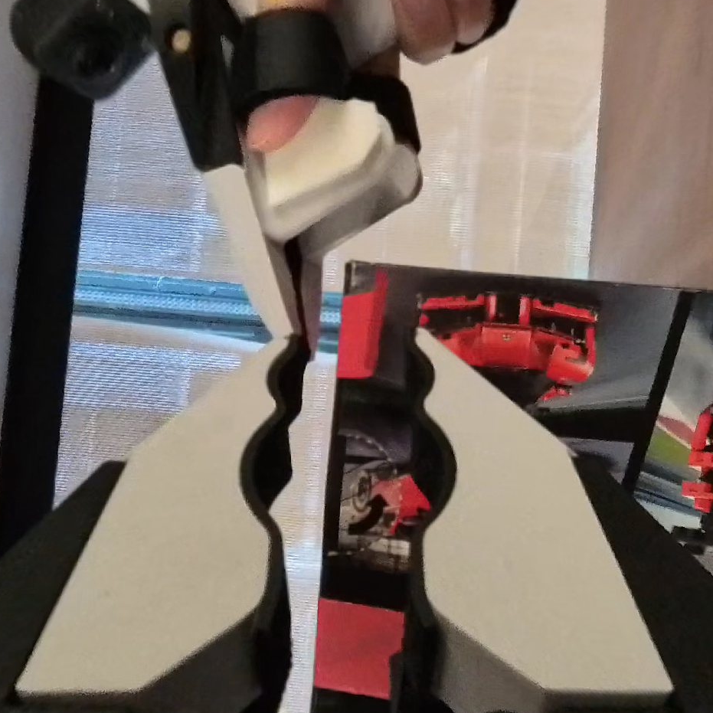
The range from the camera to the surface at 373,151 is 0.187 m.
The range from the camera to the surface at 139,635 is 0.067 m.
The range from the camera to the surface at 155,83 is 0.682 m.
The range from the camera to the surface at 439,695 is 0.072 m.
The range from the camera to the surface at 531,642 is 0.066 m.
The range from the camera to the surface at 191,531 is 0.081 m.
